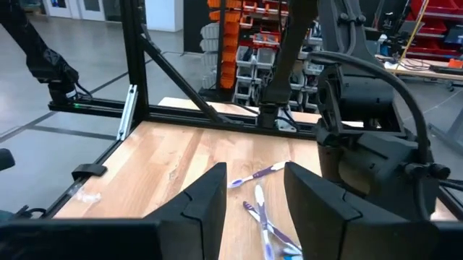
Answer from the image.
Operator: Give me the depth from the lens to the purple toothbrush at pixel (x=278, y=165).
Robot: about 542 millimeters
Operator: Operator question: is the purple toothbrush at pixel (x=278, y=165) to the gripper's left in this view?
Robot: no
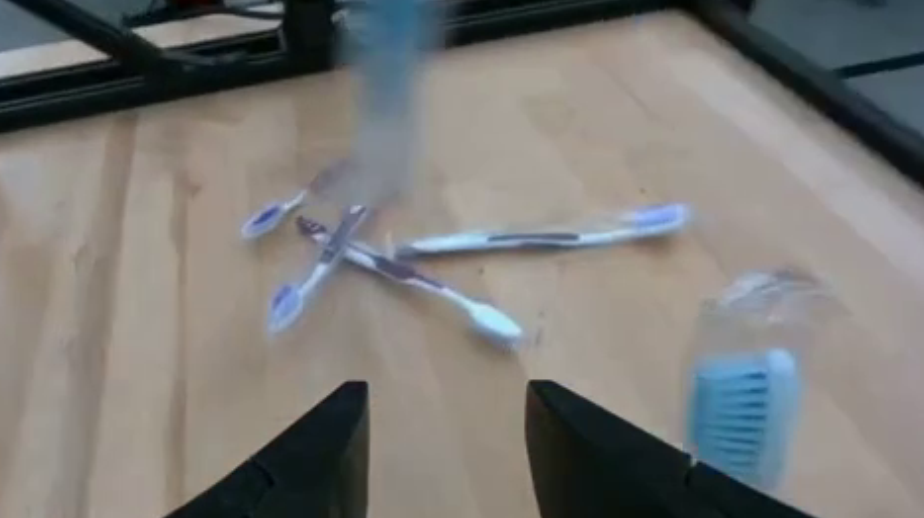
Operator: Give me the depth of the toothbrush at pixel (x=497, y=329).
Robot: about 362 millimeters
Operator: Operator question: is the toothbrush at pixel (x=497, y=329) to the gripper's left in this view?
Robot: no
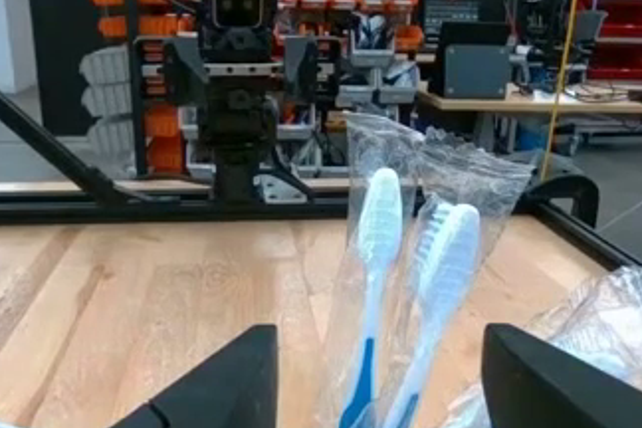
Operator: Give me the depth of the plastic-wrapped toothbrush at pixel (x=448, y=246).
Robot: about 157 millimeters
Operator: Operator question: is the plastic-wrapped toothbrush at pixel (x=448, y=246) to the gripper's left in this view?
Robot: no
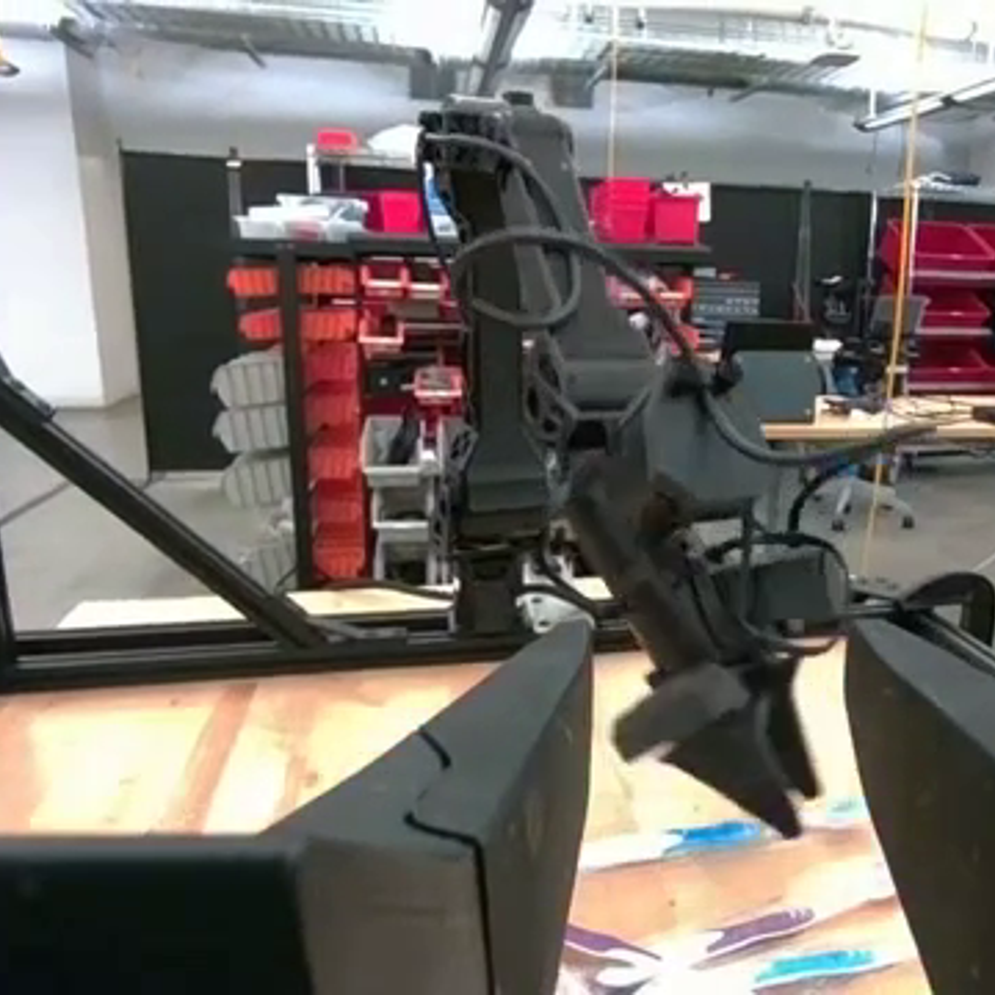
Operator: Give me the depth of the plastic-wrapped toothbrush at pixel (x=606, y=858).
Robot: about 469 millimeters
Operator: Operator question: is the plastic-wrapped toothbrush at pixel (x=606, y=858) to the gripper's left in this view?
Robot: yes
